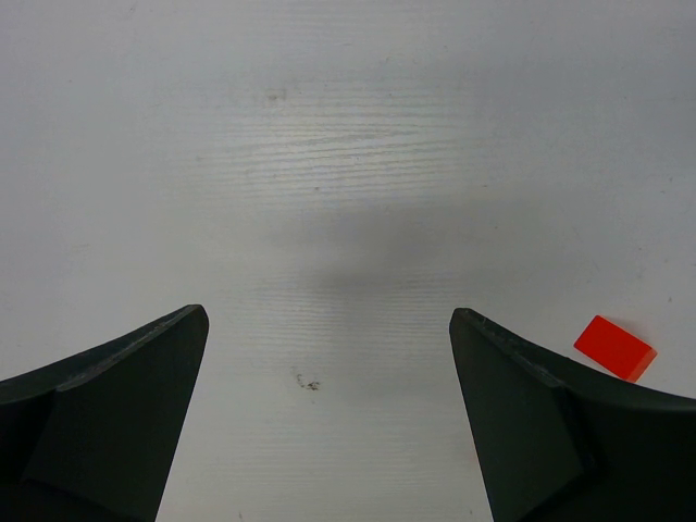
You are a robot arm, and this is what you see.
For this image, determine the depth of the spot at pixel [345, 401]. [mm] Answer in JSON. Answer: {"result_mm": 286}
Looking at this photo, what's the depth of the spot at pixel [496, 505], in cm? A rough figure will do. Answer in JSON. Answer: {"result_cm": 11}
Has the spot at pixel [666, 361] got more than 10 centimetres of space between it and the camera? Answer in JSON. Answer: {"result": true}
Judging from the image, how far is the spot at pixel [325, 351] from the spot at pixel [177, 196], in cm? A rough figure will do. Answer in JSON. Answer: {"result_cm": 14}
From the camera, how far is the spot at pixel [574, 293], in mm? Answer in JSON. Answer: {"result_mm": 264}
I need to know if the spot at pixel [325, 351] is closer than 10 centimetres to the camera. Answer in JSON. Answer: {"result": false}
